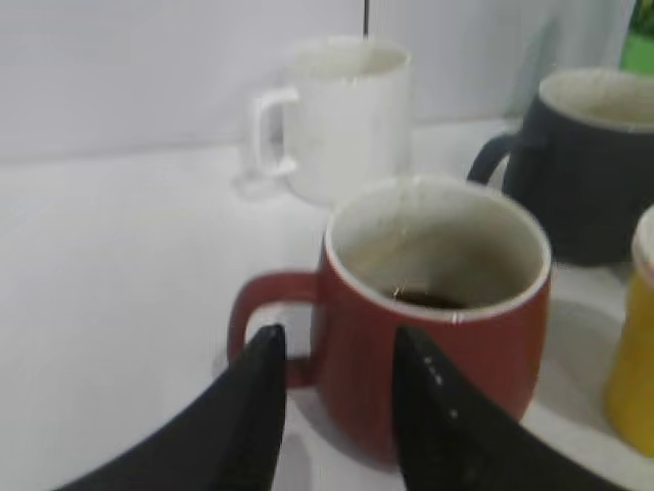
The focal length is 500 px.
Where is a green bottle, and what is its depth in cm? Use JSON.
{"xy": [639, 43], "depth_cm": 32.5}
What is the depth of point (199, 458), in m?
0.067
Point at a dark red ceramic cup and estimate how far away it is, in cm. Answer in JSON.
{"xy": [453, 239], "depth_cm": 21.2}
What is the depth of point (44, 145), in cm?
38.4
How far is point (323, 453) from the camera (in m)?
0.198
